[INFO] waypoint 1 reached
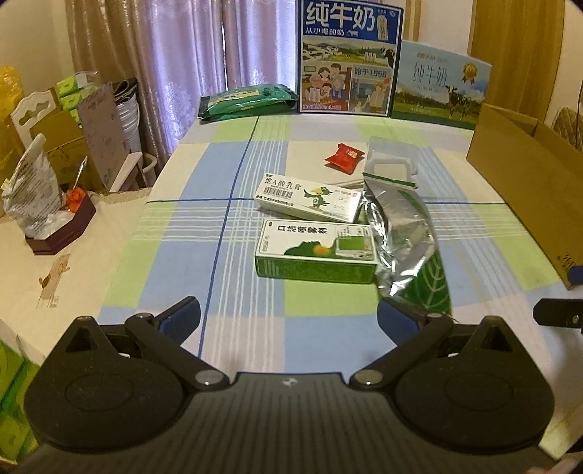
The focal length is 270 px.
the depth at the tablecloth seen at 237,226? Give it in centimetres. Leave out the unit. 32
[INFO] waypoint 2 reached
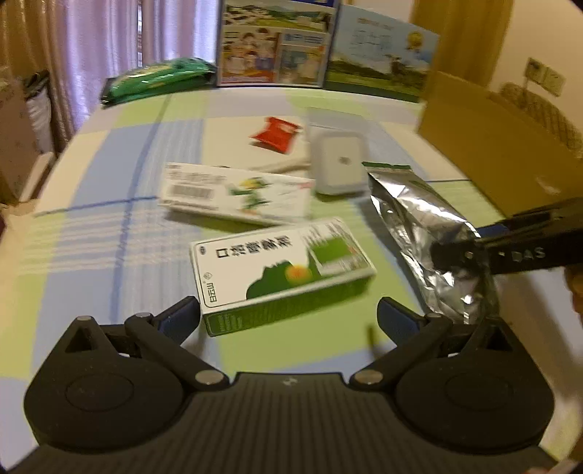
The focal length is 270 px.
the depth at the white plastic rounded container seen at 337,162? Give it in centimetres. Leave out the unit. 26
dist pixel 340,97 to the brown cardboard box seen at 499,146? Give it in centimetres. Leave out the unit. 32
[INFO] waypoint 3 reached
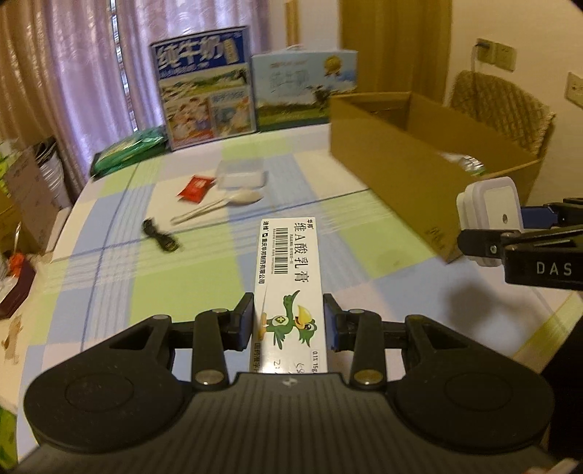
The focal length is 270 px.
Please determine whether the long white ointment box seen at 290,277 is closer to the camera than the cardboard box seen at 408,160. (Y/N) Y
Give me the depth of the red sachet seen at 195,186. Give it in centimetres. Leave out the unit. 45
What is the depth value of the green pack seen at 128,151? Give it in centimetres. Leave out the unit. 55
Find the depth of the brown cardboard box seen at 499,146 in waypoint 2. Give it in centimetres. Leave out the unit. 28
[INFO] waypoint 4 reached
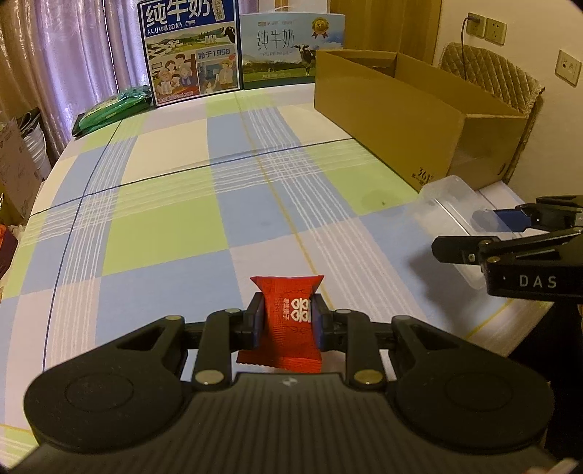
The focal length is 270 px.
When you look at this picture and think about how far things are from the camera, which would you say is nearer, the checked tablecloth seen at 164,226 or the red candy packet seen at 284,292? red candy packet
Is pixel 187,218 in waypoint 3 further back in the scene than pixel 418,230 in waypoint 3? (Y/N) Y
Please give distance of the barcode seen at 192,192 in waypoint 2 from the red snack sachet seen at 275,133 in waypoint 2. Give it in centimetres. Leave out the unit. 15
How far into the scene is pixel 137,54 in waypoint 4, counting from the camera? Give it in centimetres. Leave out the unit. 106
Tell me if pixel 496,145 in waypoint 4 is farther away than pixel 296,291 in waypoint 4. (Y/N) Y
